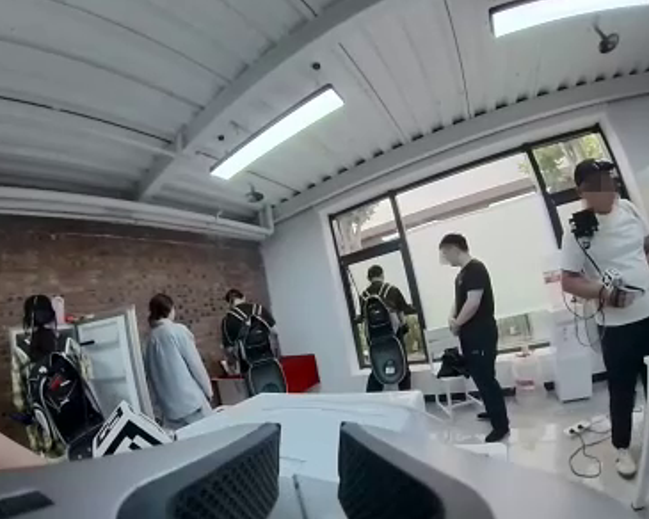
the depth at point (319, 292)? about 3.64 m
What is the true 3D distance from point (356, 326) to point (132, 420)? about 3.44 m
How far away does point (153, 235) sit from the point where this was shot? about 2.75 m
